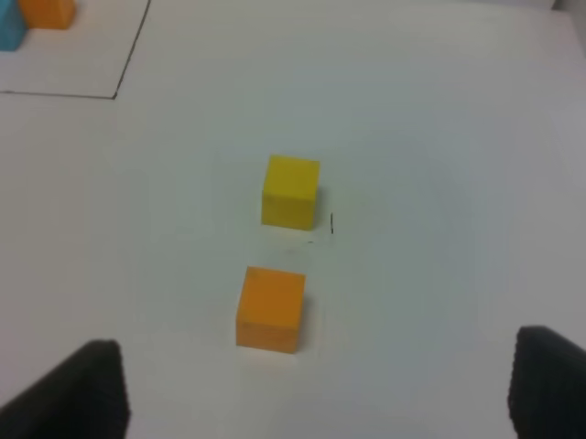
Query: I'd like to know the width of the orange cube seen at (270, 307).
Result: 4.1 cm
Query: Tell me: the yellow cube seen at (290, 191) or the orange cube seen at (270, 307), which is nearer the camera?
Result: The orange cube
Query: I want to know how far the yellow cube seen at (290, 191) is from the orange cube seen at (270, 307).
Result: 10.0 cm
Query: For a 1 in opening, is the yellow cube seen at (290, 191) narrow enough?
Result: No
